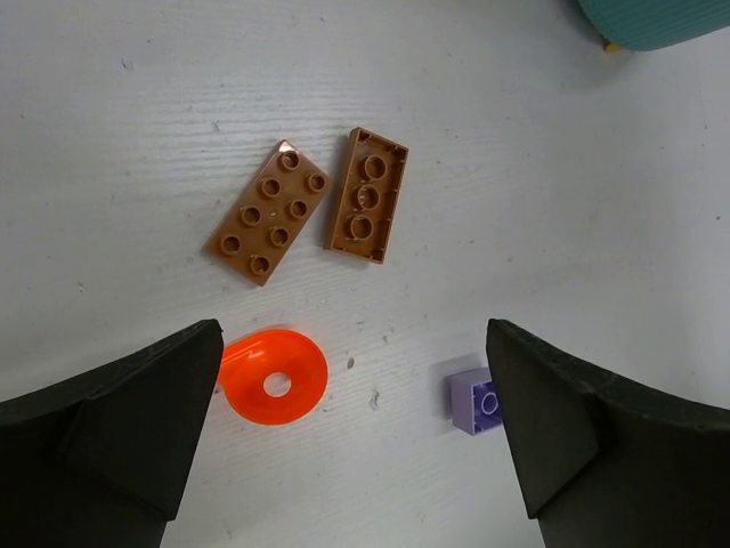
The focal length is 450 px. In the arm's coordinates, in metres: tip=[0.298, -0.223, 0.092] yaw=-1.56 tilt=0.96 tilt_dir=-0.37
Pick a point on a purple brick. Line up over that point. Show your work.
Purple brick: at (475, 404)
Where the gripper would land: (278, 309)
Gap right in the image ≈ 0.114 m
Gap up in the image ≈ -0.061 m
Image right, in the arm's axes = (cos(yaw), sin(yaw)) = (cos(-1.56), sin(-1.56)) = (0.011, -1.000)
Image up, in the arm's axes = (-sin(yaw), cos(yaw)) = (1.000, 0.011)
Move = gap right × image right + gap up × image up = 0.114 × (0.011, -1.000) + (-0.061) × (1.000, 0.011) = (-0.060, -0.115) m
Target = tip + move = (0.298, -0.223) + (-0.060, -0.115) = (0.238, -0.338) m
Distance to move = √((-0.060)² + (-0.115)²) = 0.130 m
Lined up to begin with (within 0.02 m)? 0.130 ≥ 0.02, so no
